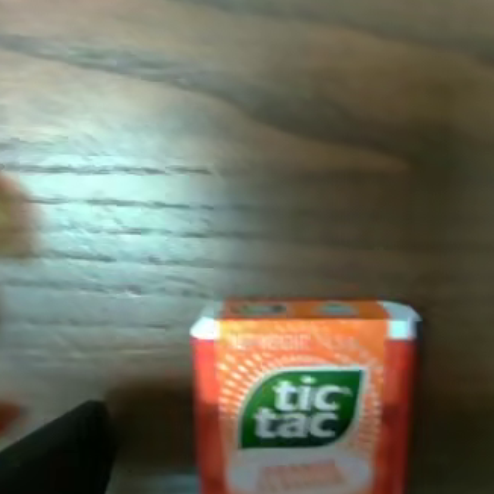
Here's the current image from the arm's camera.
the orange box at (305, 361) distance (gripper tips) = 22 mm
